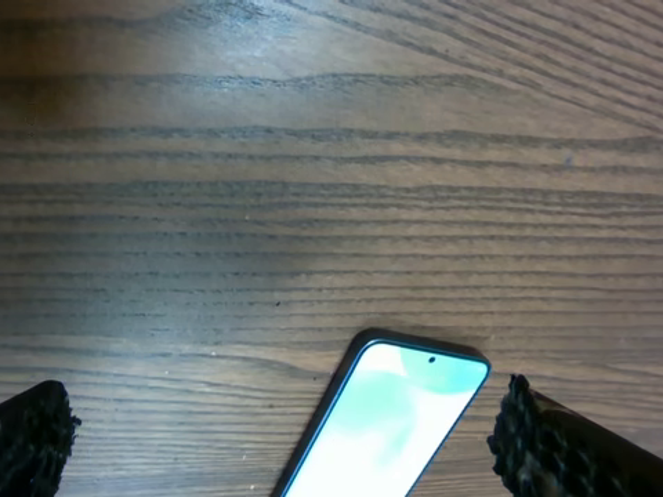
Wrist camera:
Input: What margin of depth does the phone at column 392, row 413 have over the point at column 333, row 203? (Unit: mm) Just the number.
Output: 50
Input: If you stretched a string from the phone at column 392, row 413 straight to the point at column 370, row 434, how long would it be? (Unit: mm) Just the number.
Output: 15
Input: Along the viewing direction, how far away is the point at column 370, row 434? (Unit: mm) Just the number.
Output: 216
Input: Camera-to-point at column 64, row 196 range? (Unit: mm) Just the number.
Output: 130
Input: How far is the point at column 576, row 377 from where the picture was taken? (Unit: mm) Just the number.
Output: 267
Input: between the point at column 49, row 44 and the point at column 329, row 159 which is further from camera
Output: point at column 329, row 159
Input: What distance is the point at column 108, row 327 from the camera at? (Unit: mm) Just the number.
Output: 154
